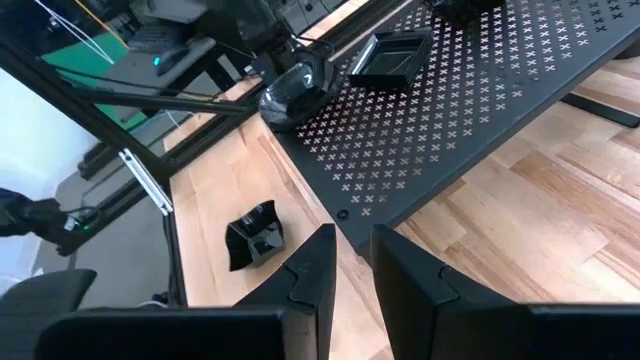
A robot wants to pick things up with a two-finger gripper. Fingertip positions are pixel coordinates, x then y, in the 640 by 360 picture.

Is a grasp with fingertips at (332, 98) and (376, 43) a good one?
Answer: No

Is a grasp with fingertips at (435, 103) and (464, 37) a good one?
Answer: No

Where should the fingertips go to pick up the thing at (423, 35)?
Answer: [[345, 94], [437, 70]]

